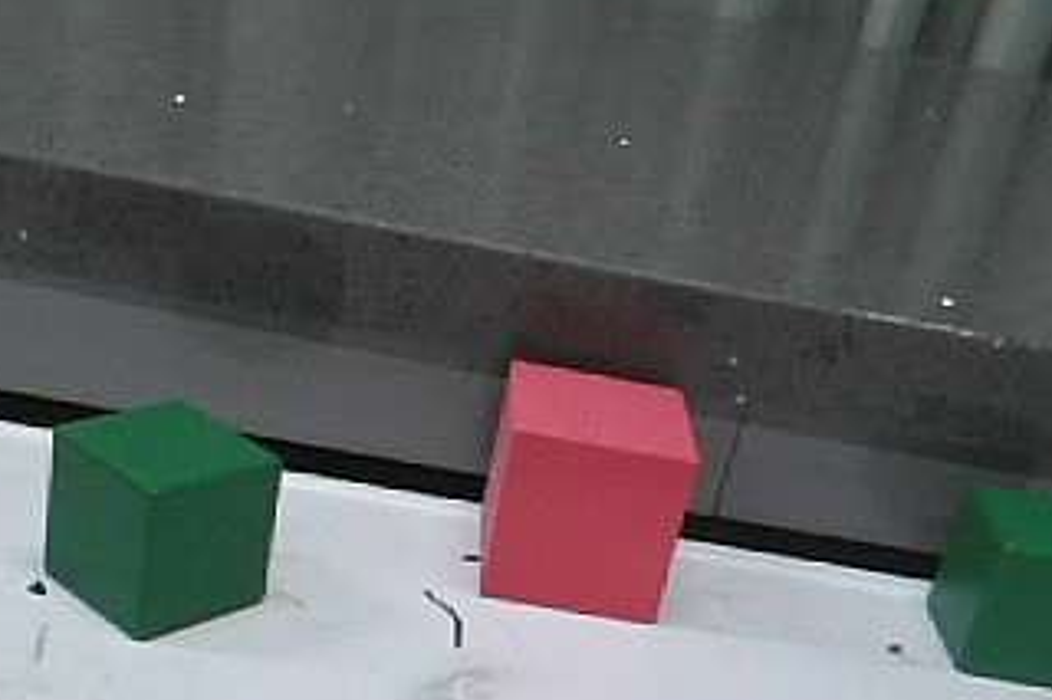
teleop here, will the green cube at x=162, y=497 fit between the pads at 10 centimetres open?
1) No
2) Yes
2) Yes
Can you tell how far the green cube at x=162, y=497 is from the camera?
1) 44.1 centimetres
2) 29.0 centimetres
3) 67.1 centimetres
1) 44.1 centimetres
